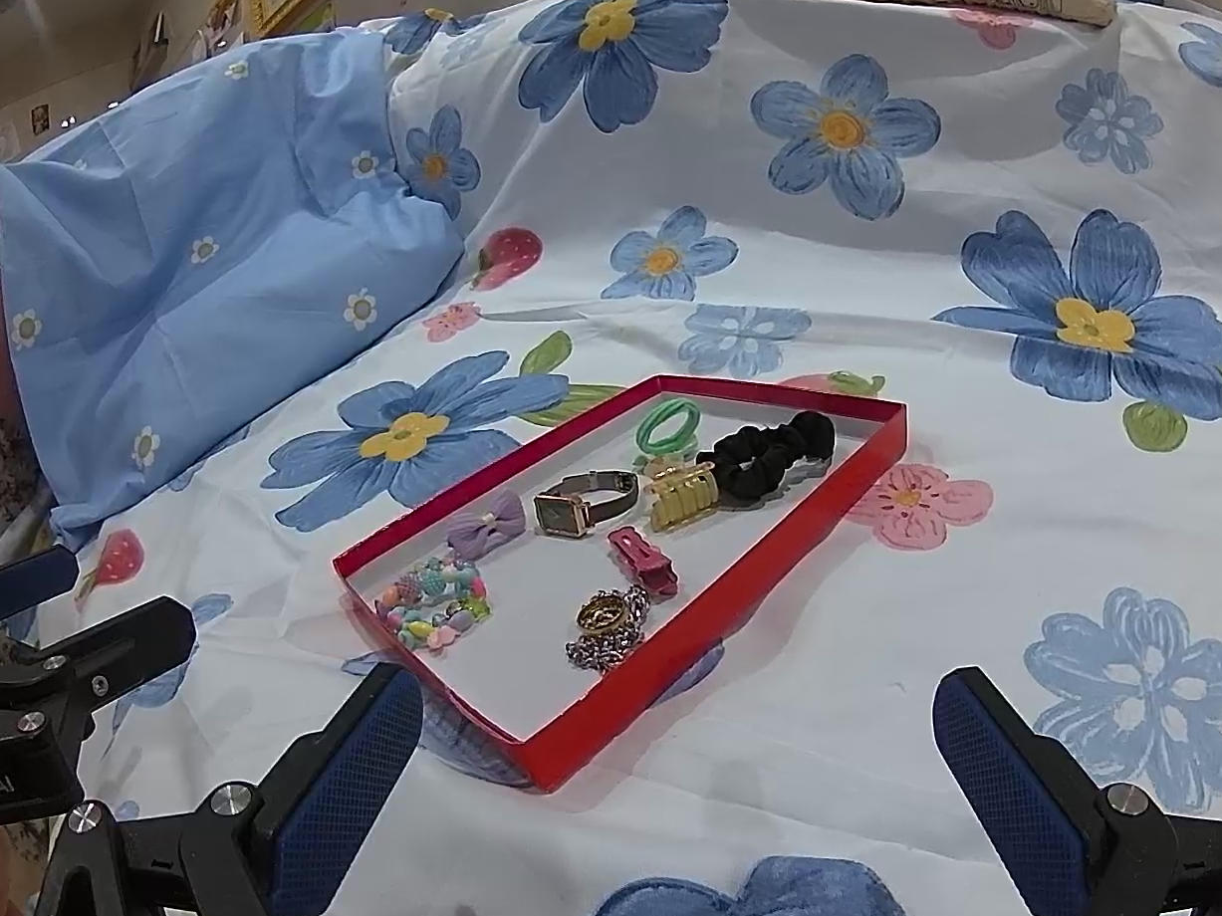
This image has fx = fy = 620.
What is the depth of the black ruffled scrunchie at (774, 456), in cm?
36.2
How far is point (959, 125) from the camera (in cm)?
46.1
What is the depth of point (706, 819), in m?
0.17
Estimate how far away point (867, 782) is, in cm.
17.6
